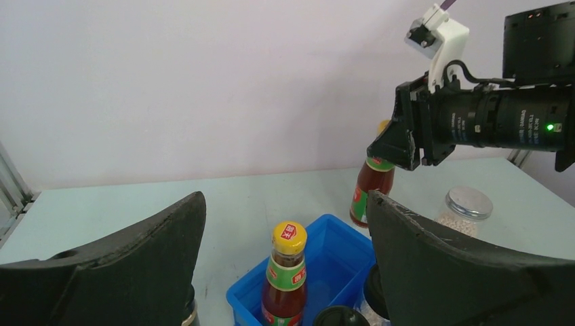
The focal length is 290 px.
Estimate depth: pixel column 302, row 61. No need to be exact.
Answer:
54 cm
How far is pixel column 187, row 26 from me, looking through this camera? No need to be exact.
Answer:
47 cm
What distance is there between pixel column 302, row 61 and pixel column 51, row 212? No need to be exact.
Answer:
54 cm
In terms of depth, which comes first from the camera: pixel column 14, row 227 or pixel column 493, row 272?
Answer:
Pixel column 493, row 272
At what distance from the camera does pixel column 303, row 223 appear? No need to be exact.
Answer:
55 cm
